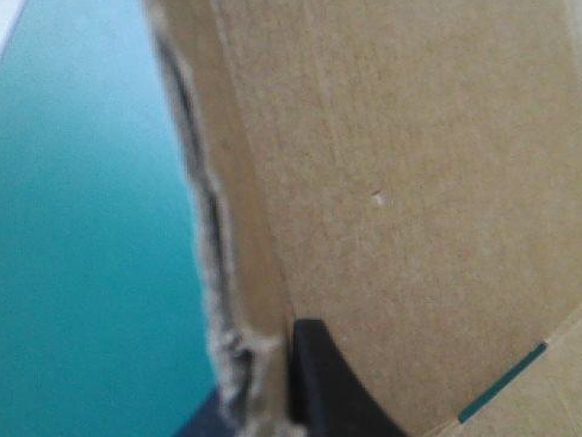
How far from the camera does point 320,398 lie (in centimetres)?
8.7

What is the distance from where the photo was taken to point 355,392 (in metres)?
0.09

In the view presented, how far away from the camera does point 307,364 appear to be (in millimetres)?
96

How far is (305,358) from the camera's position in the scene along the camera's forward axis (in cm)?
9.8

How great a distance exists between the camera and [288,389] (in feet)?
0.35
